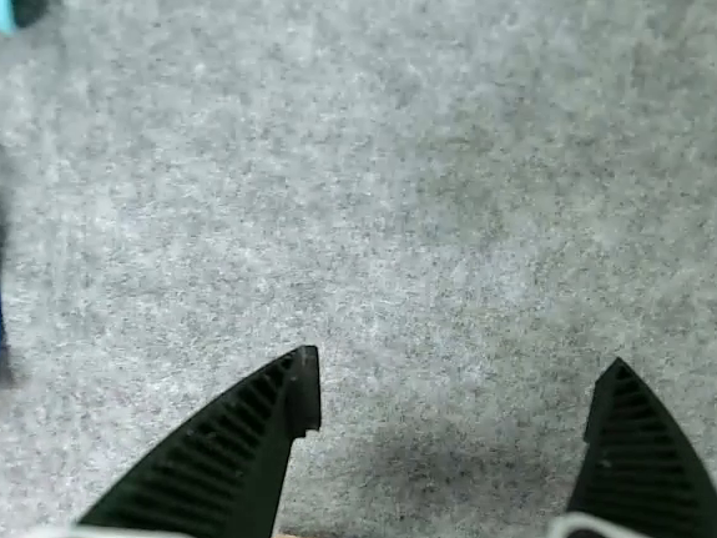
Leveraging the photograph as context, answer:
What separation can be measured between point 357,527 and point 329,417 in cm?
5.2

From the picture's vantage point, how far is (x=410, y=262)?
17.6 cm

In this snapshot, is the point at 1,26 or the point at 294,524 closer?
the point at 1,26

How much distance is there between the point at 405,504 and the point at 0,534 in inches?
6.28

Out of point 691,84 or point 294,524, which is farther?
point 294,524

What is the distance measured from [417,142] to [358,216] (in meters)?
0.027

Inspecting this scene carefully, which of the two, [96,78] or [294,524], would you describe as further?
[294,524]

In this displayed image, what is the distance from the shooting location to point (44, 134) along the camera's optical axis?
0.518 feet

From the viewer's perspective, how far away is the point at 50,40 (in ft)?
0.486

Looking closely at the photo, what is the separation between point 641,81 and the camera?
15.6 centimetres

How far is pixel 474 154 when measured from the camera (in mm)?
163

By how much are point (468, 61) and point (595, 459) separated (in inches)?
4.16

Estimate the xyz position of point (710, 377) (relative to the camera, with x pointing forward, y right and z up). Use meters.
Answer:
(0.195, 0.118, -0.036)

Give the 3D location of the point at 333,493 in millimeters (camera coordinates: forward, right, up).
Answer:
(211, -9, -84)

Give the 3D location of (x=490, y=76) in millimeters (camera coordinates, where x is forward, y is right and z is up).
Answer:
(155, 36, 52)

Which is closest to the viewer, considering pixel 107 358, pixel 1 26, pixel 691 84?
pixel 1 26

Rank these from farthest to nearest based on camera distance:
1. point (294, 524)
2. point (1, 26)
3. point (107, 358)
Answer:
point (294, 524) > point (107, 358) > point (1, 26)

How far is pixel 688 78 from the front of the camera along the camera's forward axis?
156mm

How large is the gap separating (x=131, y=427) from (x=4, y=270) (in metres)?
0.068

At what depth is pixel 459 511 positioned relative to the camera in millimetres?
216

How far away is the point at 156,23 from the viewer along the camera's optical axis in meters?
0.147

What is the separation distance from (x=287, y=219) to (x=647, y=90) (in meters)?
0.106

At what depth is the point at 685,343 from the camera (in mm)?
190
